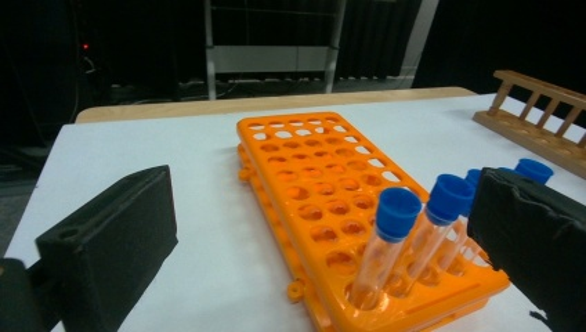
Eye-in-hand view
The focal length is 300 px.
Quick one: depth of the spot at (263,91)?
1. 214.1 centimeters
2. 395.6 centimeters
1
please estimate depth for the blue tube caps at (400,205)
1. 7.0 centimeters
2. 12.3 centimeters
2
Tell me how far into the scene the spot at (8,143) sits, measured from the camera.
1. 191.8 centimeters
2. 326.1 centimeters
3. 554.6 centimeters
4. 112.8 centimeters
4
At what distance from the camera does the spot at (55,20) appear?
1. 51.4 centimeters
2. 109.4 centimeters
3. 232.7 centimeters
2
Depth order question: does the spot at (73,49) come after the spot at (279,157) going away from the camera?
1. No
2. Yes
2
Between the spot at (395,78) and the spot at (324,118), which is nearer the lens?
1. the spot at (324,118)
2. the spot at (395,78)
1
